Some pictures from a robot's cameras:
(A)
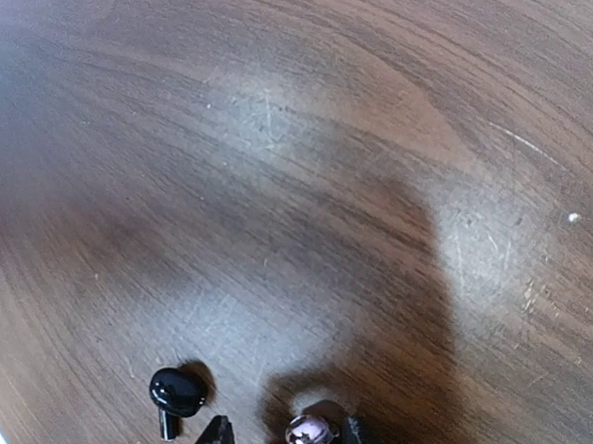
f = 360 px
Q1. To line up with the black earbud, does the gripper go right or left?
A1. left

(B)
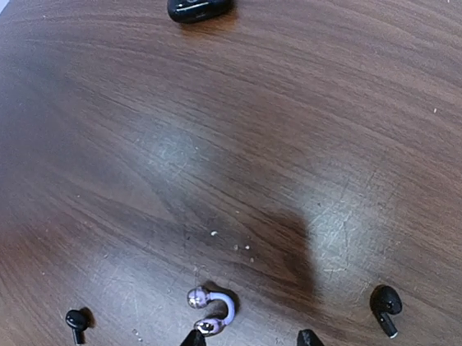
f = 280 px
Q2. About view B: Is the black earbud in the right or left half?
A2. right

